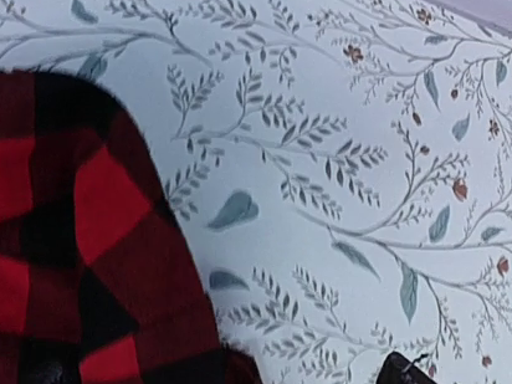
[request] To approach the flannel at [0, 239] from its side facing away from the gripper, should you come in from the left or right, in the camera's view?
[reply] left
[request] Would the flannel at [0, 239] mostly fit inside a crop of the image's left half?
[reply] yes
